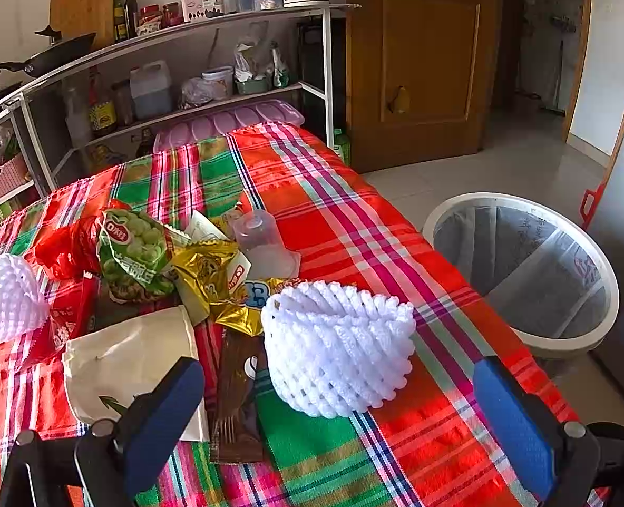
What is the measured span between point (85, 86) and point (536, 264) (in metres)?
1.41

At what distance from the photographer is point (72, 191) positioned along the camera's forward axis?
0.36 meters

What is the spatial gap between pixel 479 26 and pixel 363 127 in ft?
2.51

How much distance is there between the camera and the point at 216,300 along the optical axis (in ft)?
0.54

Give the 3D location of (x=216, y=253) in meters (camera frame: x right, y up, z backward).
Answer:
(-0.048, 0.000, -0.160)

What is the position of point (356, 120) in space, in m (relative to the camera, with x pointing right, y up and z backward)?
(0.167, 0.526, -1.202)

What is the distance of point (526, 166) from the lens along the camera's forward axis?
56.94 inches

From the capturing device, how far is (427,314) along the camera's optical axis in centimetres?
18.8

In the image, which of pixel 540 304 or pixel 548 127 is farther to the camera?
pixel 548 127

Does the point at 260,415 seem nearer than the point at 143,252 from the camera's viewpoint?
Yes

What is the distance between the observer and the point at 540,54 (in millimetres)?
2128

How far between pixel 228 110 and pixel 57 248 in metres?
1.14

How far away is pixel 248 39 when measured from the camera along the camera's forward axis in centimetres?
94.1

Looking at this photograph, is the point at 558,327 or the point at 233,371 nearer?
the point at 233,371

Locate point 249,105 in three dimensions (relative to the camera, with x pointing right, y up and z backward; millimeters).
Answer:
(-265, 607, -1217)

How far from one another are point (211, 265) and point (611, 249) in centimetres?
81.7

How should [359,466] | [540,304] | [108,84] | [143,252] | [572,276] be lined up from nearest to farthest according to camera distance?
[359,466] → [143,252] → [572,276] → [540,304] → [108,84]

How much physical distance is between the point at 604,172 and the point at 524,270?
209.8 cm

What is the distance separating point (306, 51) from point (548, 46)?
9.364ft

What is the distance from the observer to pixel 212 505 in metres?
0.11

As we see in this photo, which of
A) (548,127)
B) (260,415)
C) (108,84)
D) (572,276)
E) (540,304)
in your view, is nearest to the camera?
(260,415)

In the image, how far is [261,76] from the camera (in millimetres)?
1112

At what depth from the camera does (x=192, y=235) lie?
0.762 feet
